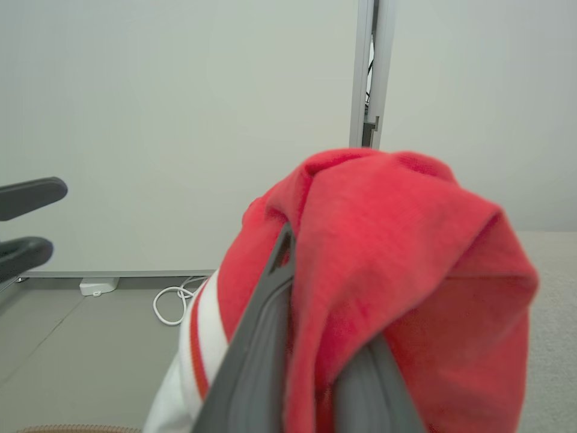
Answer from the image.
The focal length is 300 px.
1. Find the depth of the point at (259, 116). A rough figure will do.
Close to 67 cm.
2. What's the distance from my viewpoint to the point at (558, 227)? A rough figure will do.
Its depth is about 77 cm.
3. Find the depth of the point at (70, 298). A rough figure will do.
88 cm or so.
4. Would you say the point at (149, 269) or the point at (136, 84) is farther from the camera?
That's the point at (149, 269).
5. Camera distance of the point at (504, 179)? A rough figure will do.
The camera is 72 cm from the point at (504, 179).
6. distance camera the point at (232, 218)
A rough figure will do.
Depth: 78 cm.
